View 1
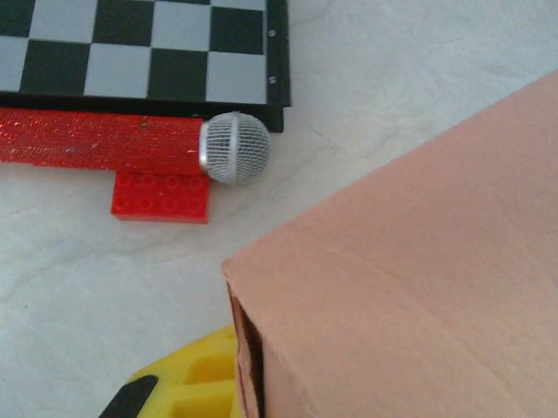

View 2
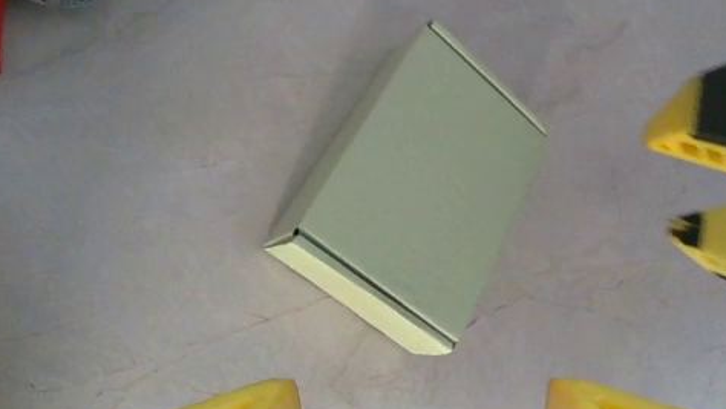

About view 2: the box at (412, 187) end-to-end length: 6.1 inches
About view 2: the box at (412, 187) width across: 4.1 inches
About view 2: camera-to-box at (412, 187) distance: 12.0 inches
